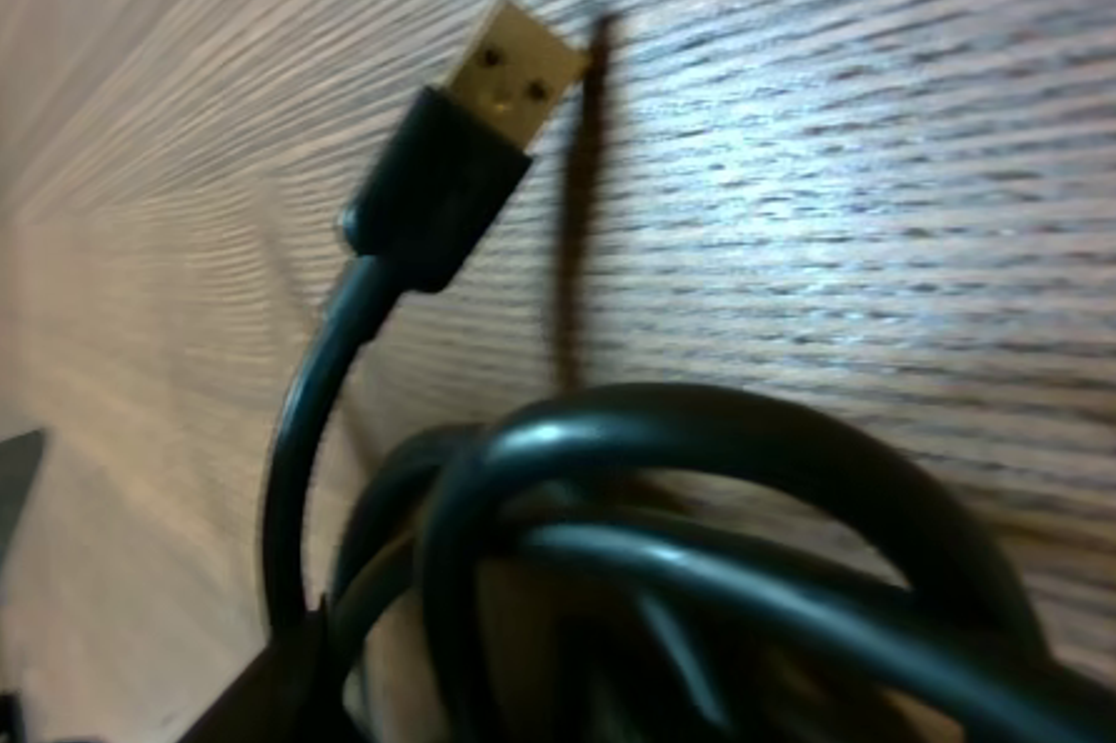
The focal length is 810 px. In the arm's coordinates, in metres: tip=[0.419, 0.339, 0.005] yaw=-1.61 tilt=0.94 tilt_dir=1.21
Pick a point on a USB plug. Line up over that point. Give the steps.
USB plug: at (454, 163)
Spot straight below the gripper: (453, 651)
Error right in the picture ≈ 0.001 m
Error up in the picture ≈ 0.056 m
Picture right, in the arm's axes = (cos(yaw), sin(yaw)) = (cos(-1.61), sin(-1.61)) = (-0.039, -0.999)
Picture up, in the arm's axes = (-sin(yaw), cos(yaw)) = (0.999, -0.039)
Move = error right × picture right + error up × picture up = 0.001 × (-0.039, -0.999) + 0.056 × (0.999, -0.039) = (0.056, -0.003) m
New position = tip + move = (0.419, 0.339) + (0.056, -0.003) = (0.475, 0.336) m
Length of the move = √(0.056² + (-0.003)²) = 0.056 m
Already lined up (within 0.02 m)? 0.056 ≥ 0.02, so no
